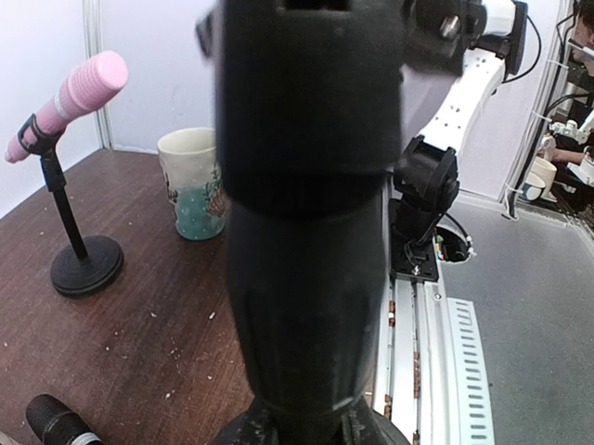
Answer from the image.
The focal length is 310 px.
Checking: how far is point 159,257 from my camera right now, in metres? Answer in JSON.
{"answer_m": 0.391}
Is the distance from the camera to point 82,100 greater than the distance to point 465,311? Answer in JSON.
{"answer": false}
Distance from camera: which is greater, point 239,424 or point 149,122? Answer in JSON.
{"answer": "point 149,122"}
Measure how far point 82,100 and point 159,257 are from each other. Report lengths in metres. Answer in JSON.
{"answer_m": 0.243}
